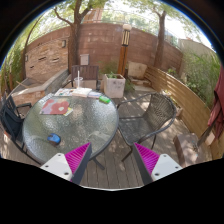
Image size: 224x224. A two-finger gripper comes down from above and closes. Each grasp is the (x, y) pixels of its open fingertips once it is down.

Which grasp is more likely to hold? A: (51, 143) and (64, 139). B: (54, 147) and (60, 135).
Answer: B

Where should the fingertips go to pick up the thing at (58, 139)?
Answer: [[52, 146], [60, 134]]

